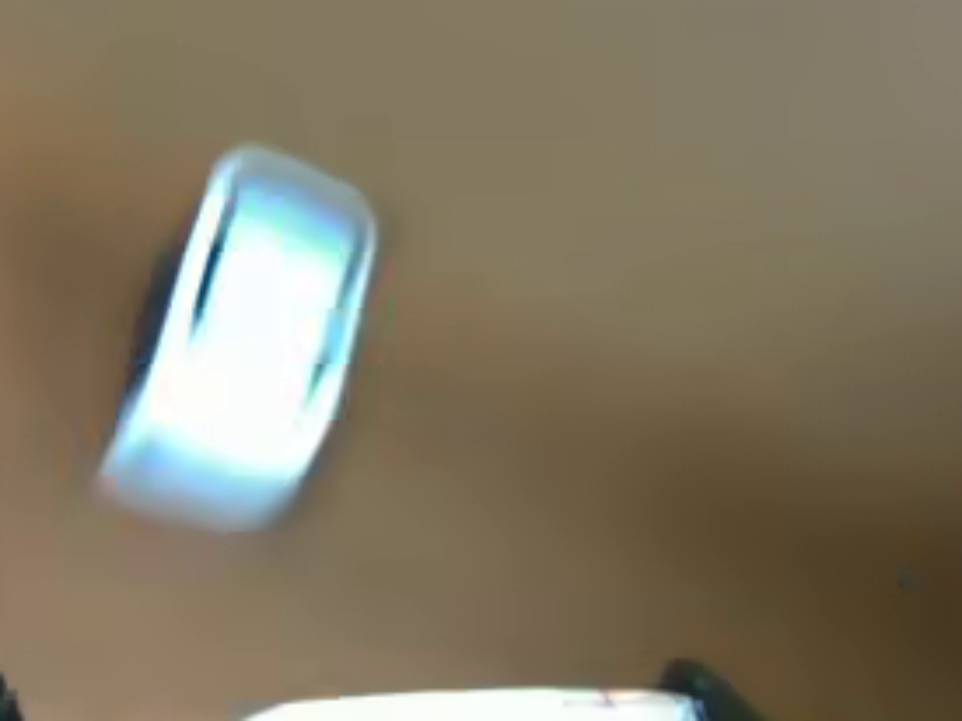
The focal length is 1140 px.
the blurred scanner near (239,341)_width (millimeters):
99
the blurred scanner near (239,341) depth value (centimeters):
52.4
